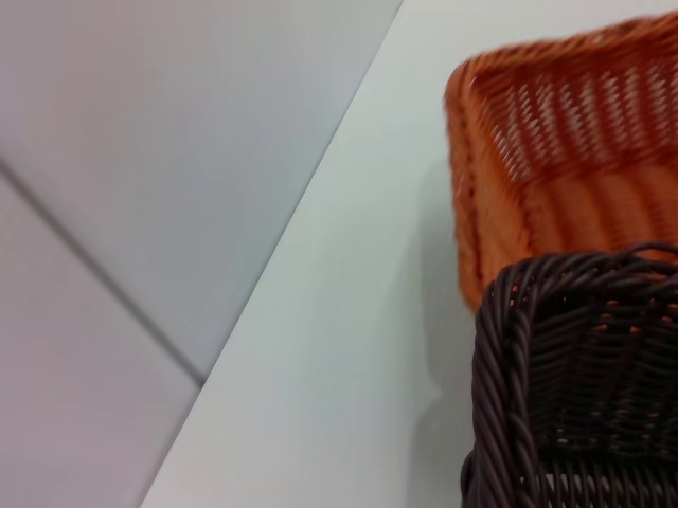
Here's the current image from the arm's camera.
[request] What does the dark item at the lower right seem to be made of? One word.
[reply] Wicker
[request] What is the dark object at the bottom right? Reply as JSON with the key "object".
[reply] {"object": "basket"}
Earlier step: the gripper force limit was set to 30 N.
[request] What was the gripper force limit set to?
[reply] The gripper force limit was set to 30 N.
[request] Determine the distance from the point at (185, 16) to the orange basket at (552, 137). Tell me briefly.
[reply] Somewhere around 273 mm.
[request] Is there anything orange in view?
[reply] Yes, at the upper right.
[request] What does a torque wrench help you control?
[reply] It helps you control how tightly a bolt or nut is turned.
